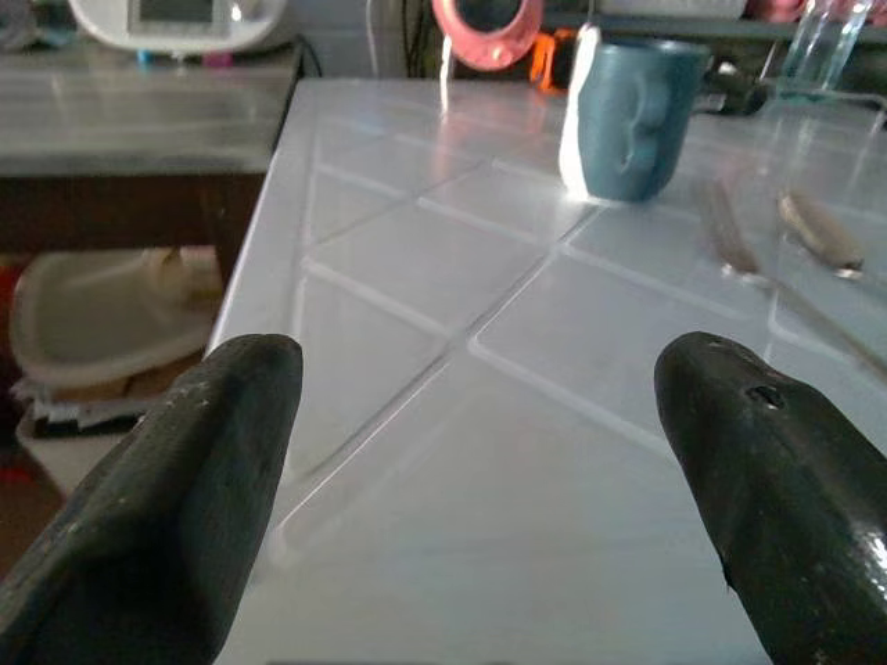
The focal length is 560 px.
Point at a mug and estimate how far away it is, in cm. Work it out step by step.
Pixel: (632, 89)
Opposite edges: (568, 108), (685, 130)
Size in the image = √((685 − 568)² + (130 − 108)²) = 119 px
Actual size ≈ 7.2 cm
Distance from the camera = focal length × actual size / size in the image = 560 × 7.2 / 119 = 33.9 cm
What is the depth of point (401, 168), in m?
0.421
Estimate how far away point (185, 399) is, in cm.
7.2
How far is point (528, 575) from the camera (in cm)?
13.8
